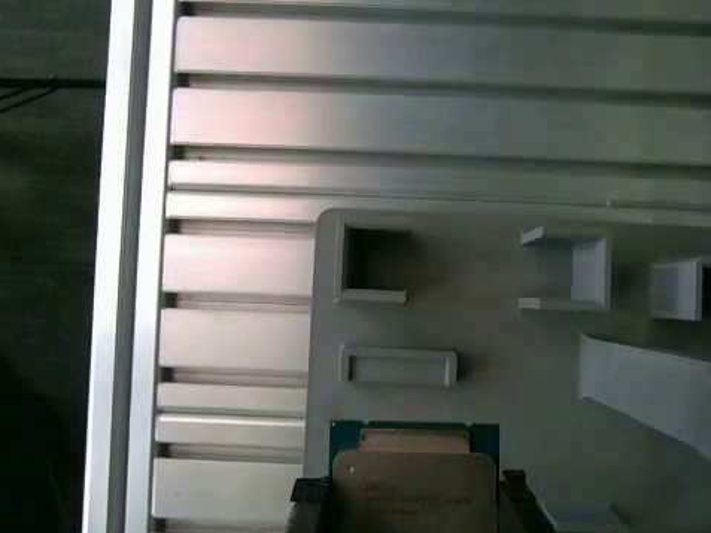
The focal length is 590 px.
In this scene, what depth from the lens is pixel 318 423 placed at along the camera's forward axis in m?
0.305

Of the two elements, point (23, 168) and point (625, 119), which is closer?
point (625, 119)

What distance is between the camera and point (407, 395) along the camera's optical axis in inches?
11.98

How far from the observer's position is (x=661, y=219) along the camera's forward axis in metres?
0.312

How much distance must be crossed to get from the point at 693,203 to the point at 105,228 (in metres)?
0.318

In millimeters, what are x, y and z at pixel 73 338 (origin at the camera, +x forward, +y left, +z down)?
(1186, 557, 143)

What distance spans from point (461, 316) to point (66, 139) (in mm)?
1148

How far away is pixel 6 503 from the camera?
46.25 inches

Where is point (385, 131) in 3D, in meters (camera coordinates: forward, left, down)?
(0.319, -0.016, -0.073)

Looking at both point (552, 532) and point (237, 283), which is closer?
point (552, 532)

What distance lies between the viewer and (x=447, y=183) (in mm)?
317

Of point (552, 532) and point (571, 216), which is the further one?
point (571, 216)

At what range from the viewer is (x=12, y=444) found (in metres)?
1.180

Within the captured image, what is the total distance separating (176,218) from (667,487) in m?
0.296

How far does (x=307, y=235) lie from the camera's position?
0.320 m

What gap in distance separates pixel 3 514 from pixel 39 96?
81.4 centimetres

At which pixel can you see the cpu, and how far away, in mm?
(413, 521), 150 mm

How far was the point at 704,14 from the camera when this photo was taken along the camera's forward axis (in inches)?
12.41
